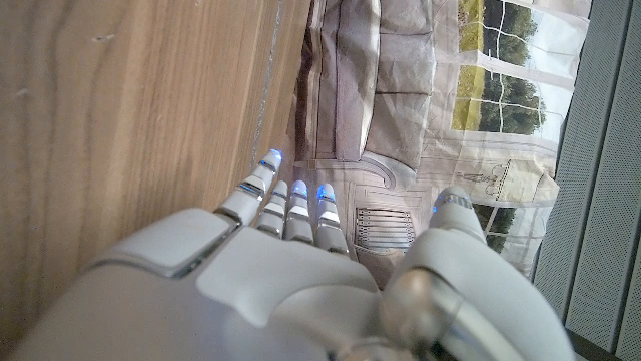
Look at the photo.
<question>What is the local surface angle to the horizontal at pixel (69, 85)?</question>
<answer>about 0 degrees</answer>
